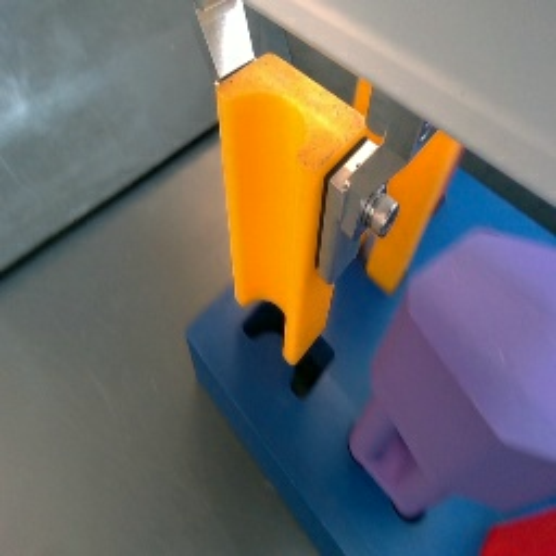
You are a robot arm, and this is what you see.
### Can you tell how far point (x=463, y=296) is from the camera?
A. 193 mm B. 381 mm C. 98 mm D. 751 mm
C.

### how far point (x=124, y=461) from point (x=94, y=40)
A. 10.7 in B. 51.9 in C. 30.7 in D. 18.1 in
A.

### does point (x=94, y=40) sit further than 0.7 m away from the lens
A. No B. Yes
A.

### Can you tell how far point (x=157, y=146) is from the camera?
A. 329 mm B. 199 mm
A.

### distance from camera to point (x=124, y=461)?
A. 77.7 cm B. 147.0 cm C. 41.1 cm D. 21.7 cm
D.

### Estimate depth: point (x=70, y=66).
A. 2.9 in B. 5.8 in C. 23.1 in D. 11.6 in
D.

